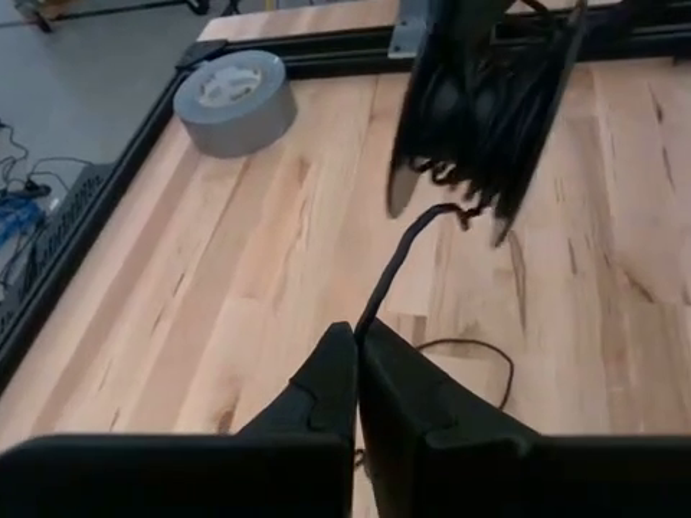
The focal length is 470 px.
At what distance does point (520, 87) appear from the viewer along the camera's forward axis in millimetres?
144

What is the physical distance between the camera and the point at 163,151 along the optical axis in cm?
55.5

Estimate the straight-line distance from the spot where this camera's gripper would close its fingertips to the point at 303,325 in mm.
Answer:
276

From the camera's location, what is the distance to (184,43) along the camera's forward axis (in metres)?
2.254

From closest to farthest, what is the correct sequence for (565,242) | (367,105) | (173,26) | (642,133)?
(565,242)
(642,133)
(367,105)
(173,26)

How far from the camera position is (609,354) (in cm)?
32.7

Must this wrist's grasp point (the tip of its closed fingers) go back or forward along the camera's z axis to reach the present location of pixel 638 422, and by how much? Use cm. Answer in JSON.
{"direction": "forward", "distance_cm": 19.0}

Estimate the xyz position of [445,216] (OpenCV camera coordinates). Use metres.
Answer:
(0.087, -0.037, 0.420)

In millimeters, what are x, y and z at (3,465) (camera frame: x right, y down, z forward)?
(-25, 15, 32)

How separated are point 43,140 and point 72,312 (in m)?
2.005

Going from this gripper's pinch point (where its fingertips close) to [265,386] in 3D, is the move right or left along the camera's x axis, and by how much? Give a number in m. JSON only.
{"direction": "left", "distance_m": 0.065}

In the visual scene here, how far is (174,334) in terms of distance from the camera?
1.308 ft

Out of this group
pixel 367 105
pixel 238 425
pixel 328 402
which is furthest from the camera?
pixel 367 105

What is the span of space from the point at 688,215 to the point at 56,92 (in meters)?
2.643

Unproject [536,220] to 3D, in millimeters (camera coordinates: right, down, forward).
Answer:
(158, -32, 401)

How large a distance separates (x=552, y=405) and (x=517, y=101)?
23.8 centimetres

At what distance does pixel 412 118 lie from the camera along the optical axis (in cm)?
14.7

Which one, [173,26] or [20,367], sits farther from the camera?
[173,26]

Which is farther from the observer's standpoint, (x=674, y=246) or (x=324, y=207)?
(x=324, y=207)

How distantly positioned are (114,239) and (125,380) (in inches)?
6.78

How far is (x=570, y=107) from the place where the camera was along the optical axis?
0.471m

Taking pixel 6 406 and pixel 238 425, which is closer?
pixel 238 425

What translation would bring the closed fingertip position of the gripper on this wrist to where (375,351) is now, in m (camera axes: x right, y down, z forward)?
(0.003, -0.003, -0.023)

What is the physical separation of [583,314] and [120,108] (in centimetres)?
218.0

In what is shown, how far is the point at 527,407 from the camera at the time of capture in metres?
0.315

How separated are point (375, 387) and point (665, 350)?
0.320 meters

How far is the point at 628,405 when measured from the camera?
0.306m
